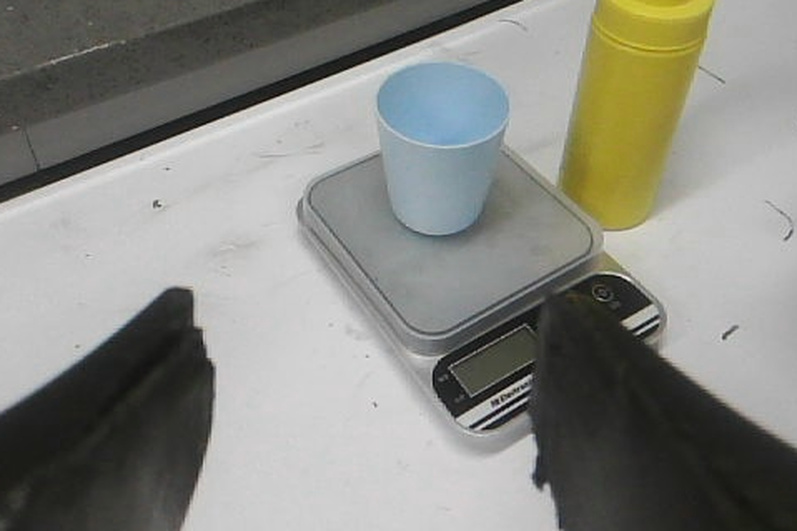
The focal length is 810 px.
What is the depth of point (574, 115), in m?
0.509
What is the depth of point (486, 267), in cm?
46.9
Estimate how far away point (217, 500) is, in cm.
40.7
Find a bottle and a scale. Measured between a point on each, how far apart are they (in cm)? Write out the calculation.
Bottle: pixel (654, 2), depth ~ 43.3 cm
Scale: pixel (455, 302), depth ~ 45.1 cm
Gap across the image ~ 19.2 cm
Depth gap = 45.1 - 43.3 = 1.8 cm
Distance = sqrt(gap across the image**2 + depth gap**2) = sqrt(19.2**2 + 1.8**2) = 19.3 cm
